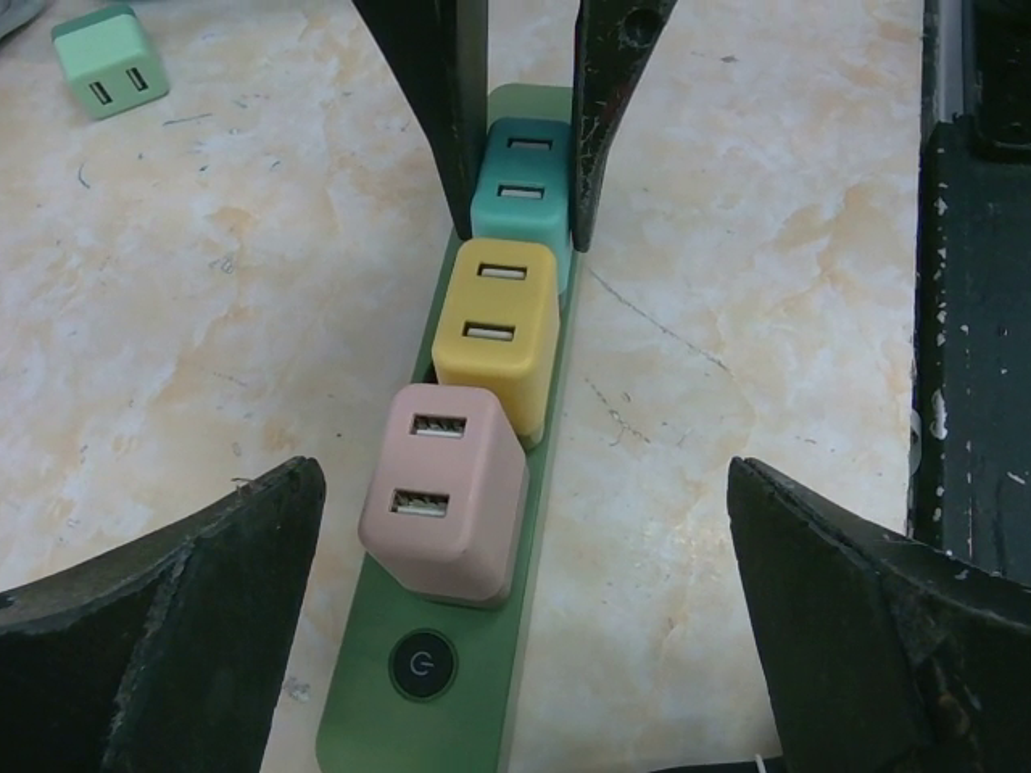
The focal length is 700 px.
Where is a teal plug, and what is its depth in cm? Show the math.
Position in the image: (105, 52)
Opposite edges: (66, 77), (151, 45)
Size in the image = √((151 - 66)² + (77 - 45)²) = 91 px
Actual size ≈ 4.1 cm
Distance = focal length · actual size / size in the image = 700 · 4.1 / 91 = 31.5 cm
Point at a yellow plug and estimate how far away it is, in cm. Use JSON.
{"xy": [493, 347], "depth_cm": 16.5}
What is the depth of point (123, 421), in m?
0.254
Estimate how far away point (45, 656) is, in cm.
6.4
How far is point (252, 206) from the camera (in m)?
0.303
